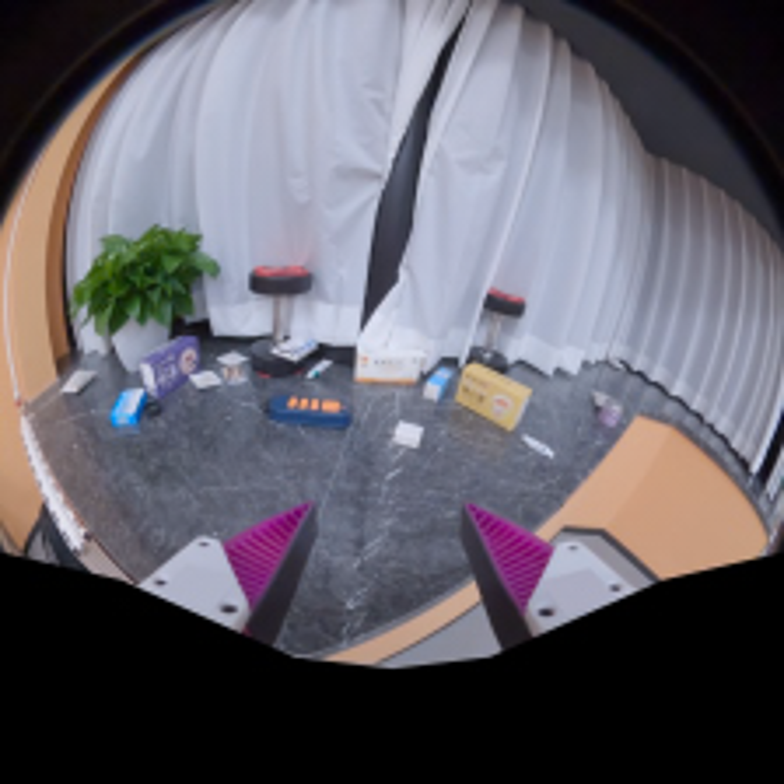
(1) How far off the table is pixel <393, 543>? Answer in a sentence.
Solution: Relative to the table, the height of pixel <393, 543> is 0.0 cm.
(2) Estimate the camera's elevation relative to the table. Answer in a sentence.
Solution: The lens's height over the table is 39.0 cm.
